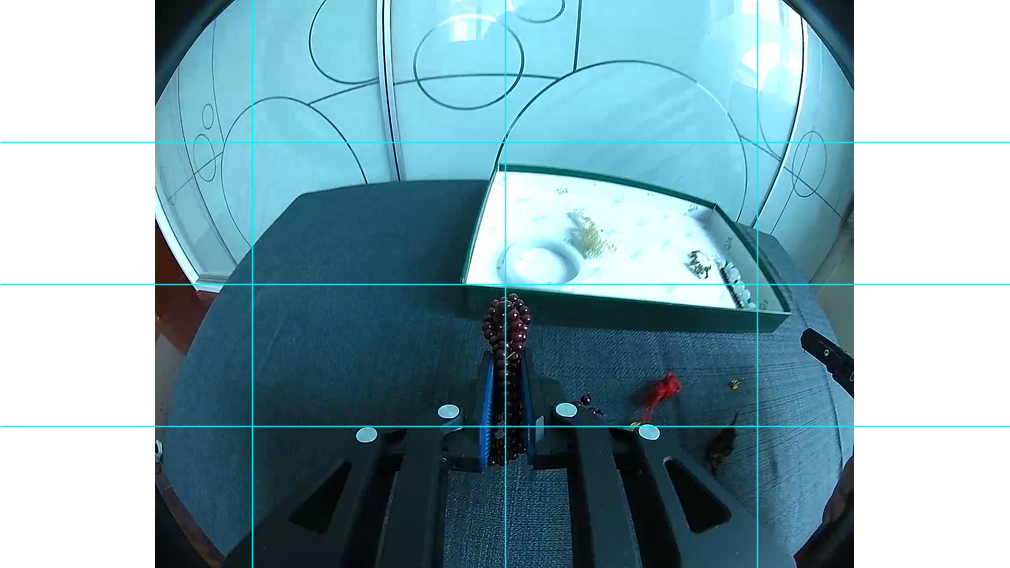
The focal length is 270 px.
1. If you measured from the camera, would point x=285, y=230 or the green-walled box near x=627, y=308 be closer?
the green-walled box near x=627, y=308
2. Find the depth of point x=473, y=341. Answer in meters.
about 0.182 metres
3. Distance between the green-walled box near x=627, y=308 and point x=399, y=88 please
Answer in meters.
about 0.400 metres
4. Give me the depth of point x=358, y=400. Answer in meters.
about 0.146 metres
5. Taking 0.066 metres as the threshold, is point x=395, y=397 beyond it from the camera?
yes
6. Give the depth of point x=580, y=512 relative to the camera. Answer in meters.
about 0.040 metres
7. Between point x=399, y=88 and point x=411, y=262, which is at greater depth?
point x=399, y=88
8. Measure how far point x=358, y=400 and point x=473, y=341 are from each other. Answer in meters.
about 0.091 metres
